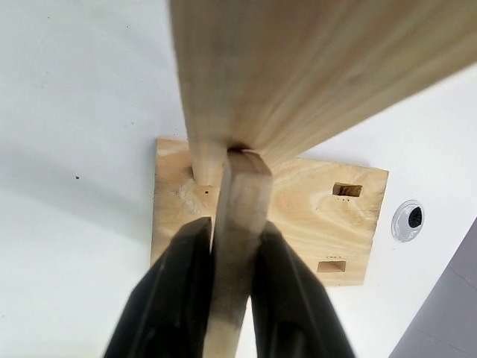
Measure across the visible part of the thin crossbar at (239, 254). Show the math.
Real size ≈ 1.3 cm
Endpoints: (213, 251), (254, 257)
Size in the image = √((254 - 213)² + (257 - 251)²) = 41 px
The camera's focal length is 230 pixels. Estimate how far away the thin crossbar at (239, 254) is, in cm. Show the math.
Distance = focal length × real size / size in the image = 230 × 1.3 / 41 = 7.3 cm
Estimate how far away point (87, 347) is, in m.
0.187
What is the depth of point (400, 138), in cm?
24.0
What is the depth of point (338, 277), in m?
0.202
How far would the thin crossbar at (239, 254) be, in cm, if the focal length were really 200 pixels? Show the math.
Distance = focal length × real size / size in the image = 200 × 1.3 / 41 = 6.3 cm
